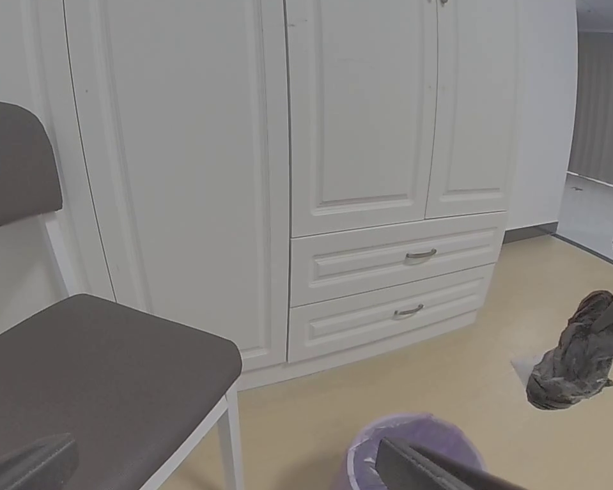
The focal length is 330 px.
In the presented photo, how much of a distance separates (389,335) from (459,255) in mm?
331

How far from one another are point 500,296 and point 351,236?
1.044 m

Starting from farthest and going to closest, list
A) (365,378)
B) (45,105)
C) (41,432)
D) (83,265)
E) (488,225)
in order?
(488,225) → (365,378) → (83,265) → (45,105) → (41,432)

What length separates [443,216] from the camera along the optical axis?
942 millimetres

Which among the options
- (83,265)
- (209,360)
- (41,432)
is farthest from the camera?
(83,265)

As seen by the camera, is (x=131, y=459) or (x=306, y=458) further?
(x=306, y=458)

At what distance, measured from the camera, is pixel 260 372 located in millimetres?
865

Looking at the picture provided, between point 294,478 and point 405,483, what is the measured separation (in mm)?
711

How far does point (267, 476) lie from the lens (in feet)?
2.051

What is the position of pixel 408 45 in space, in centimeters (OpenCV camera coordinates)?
(24.9, -45.5, 71.6)

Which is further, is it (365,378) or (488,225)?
(488,225)

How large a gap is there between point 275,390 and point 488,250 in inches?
32.78

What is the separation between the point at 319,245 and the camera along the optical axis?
78.7 cm

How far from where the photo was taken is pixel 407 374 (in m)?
0.978

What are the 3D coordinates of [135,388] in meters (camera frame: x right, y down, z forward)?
(-0.185, 0.160, 0.313)

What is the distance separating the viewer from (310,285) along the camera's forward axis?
819 millimetres

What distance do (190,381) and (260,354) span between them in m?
0.513

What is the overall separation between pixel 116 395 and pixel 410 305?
889mm

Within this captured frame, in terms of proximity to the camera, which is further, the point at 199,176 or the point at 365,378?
the point at 365,378

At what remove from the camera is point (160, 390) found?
1.038 ft

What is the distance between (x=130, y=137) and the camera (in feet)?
1.736

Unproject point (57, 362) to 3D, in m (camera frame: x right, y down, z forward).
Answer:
(-0.314, 0.149, 0.328)

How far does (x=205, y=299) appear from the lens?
706mm
